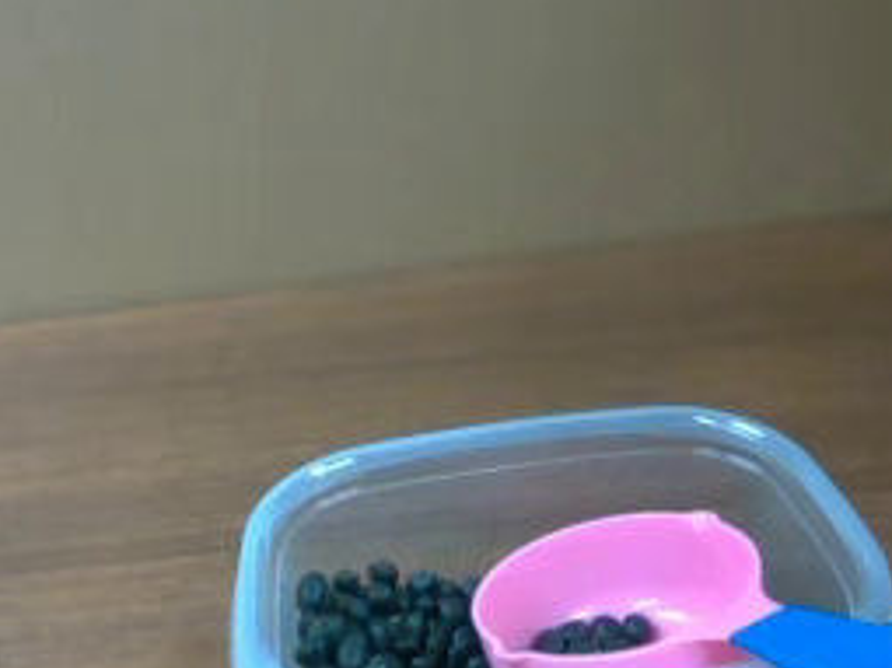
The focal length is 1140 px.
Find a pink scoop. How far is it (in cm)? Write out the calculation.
Position in the image: (669, 568)
Edge pixels: (477, 626), (760, 575)
Size in pixels = √((760 - 477)² + (626 - 575)²) = 288 px
Real size ≈ 7.7 cm
Depth = focal length × real size / size in pixels = 1140 × 7.7 / 288 = 30.5 cm
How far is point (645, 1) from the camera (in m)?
0.583
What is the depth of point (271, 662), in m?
0.264
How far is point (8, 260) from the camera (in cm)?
62.6
